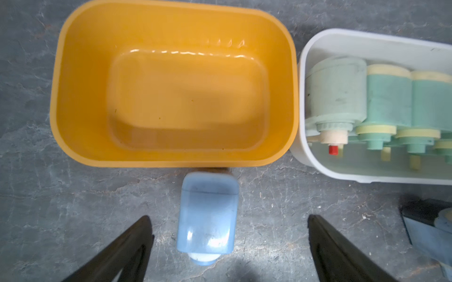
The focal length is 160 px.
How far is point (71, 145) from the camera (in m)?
0.149
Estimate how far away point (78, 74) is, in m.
0.169
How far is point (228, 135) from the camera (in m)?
0.223
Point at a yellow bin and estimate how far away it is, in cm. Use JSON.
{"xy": [175, 87], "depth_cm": 22.2}
